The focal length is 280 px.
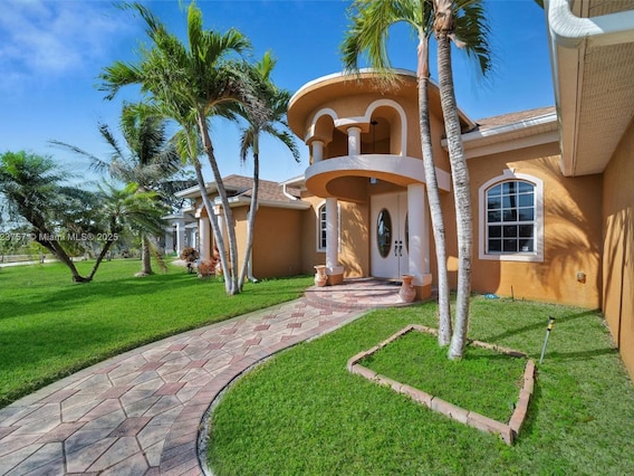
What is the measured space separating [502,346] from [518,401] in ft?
5.07

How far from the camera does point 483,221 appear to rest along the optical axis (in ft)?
26.1

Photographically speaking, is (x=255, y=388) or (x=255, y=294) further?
(x=255, y=294)

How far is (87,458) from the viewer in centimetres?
274

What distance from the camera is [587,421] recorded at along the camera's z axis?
108 inches

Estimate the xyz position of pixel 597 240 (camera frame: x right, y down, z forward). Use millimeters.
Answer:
(6913, 68, 6357)

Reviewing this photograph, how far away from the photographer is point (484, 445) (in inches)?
98.3

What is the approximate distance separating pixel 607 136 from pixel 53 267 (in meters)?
29.2

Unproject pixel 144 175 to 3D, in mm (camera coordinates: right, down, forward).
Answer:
(-10305, -3735, 17252)

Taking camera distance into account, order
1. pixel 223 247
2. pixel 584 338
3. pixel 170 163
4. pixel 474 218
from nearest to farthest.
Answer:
pixel 584 338 < pixel 474 218 < pixel 223 247 < pixel 170 163

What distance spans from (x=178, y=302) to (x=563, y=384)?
8880 millimetres

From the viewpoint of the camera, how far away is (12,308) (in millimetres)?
8537

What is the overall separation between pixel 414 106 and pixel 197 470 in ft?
28.6

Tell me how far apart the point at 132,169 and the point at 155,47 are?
39.5 feet

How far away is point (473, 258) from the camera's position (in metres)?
8.14

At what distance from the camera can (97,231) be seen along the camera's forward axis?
46.4ft

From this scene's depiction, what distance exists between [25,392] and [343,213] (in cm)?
965

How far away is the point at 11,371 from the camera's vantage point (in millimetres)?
4460

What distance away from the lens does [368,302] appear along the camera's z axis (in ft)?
24.1

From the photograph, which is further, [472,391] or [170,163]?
[170,163]

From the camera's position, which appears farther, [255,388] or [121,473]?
[255,388]

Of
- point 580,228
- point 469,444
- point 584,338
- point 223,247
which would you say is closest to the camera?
point 469,444

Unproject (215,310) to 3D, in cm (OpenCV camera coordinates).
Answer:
(-262, 189, 741)
